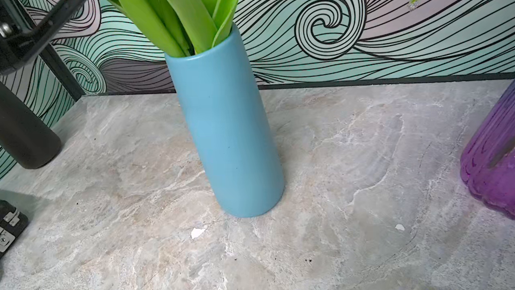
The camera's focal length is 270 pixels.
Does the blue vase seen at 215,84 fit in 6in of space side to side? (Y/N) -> Y
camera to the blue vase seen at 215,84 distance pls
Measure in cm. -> 24.7cm
